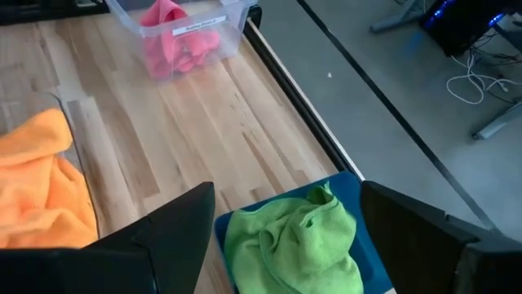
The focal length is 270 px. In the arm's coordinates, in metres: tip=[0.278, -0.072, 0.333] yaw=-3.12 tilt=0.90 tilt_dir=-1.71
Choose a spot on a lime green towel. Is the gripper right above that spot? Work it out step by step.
Lime green towel: at (289, 239)
Spot straight below the gripper: (229, 268)
Offset right in the picture ≈ 0.079 m
Offset up in the picture ≈ 0.037 m
Picture right, in the arm's axes = (cos(yaw), sin(yaw)) = (cos(-3.12), sin(-3.12)) = (-1.000, -0.022)
Picture up, in the arm's axes = (-sin(yaw), cos(yaw)) = (0.022, -1.000)
Move = offset right * picture right + offset up * picture up = 0.079 * (-1.000, -0.022) + 0.037 * (0.022, -1.000) = (-0.078, -0.039) m
Target = tip + move = (0.278, -0.072) + (-0.078, -0.039) = (0.200, -0.111) m
Distance to move = sqrt((-0.078)^2 + (-0.039)^2) = 0.087 m
Lined up (within 0.02 m)? 0.087 >= 0.02, so no
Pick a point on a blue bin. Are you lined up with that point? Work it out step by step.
Blue bin: at (345, 184)
Spot straight below the gripper: (229, 268)
Offset right in the picture ≈ 0.187 m
Offset up in the picture ≈ 0.136 m
Picture right, in the arm's axes = (cos(yaw), sin(yaw)) = (cos(-3.12), sin(-3.12)) = (-1.000, -0.022)
Picture up, in the arm's axes = (-sin(yaw), cos(yaw)) = (0.022, -1.000)
Move = offset right * picture right + offset up * picture up = 0.187 * (-1.000, -0.022) + 0.136 * (0.022, -1.000) = (-0.184, -0.140) m
Target = tip + move = (0.278, -0.072) + (-0.184, -0.140) = (0.094, -0.212) m
Distance to move = sqrt((-0.184)^2 + (-0.140)^2) = 0.231 m
Lined up (within 0.02 m)? 0.231 >= 0.02, so no
